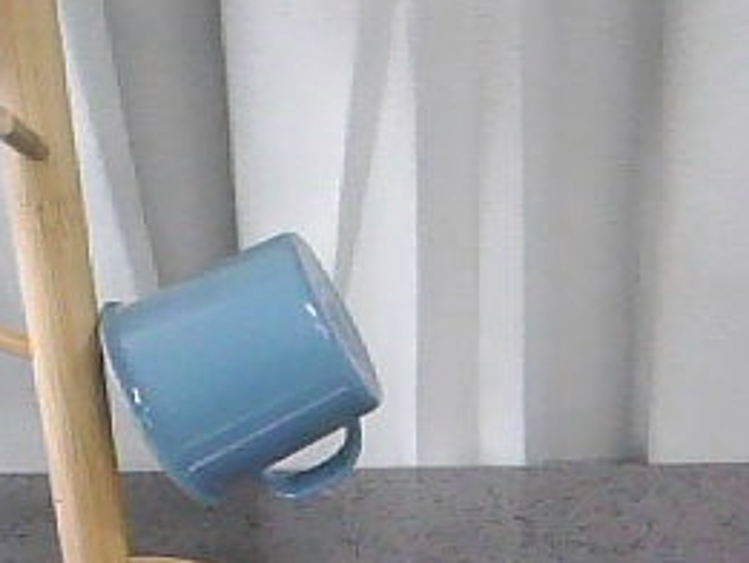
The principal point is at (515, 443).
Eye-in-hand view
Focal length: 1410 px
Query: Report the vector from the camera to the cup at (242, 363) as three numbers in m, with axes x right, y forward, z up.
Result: -0.086, 0.445, 0.025
